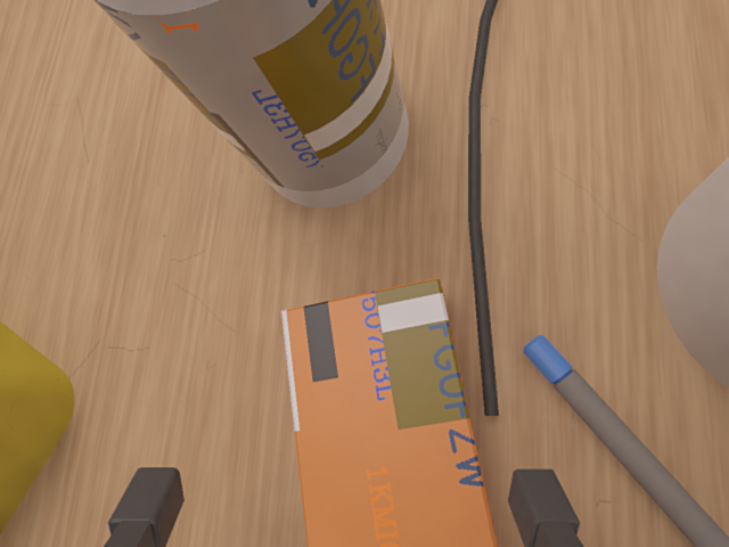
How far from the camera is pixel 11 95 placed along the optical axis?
0.229 meters

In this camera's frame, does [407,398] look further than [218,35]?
Yes

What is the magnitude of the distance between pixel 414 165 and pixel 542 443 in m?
0.102

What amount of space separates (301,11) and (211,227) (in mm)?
107

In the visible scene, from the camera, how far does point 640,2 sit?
6.63 inches

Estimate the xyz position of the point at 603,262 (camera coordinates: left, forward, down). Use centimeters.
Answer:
(-7.6, 14.9, -0.3)

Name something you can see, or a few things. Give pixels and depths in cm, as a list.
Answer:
- box [384,423]: 12.6 cm

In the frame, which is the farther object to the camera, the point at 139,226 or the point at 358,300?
the point at 139,226

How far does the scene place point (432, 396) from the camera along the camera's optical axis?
12.5 centimetres

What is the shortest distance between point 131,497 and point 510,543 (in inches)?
4.05

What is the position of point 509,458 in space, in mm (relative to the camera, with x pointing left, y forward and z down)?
(-44, 141, 55)

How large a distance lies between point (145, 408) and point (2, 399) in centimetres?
4.3

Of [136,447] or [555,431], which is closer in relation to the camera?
[555,431]

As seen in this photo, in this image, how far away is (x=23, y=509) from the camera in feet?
0.565

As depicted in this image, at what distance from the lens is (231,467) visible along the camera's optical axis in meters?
0.159

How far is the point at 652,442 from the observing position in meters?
0.134

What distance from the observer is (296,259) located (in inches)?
6.82

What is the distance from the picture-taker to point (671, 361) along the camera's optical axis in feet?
0.453
